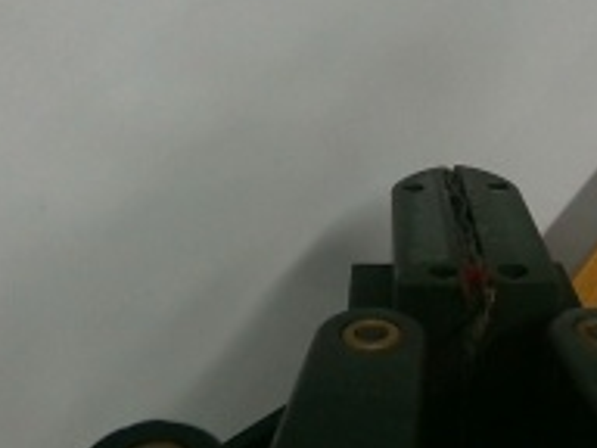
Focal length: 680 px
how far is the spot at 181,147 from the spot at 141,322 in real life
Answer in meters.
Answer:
0.034
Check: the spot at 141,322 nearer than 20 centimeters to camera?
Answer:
Yes
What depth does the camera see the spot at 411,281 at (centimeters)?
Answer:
7.9
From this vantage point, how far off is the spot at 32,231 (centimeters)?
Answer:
13.3
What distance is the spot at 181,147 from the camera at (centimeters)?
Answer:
13.5
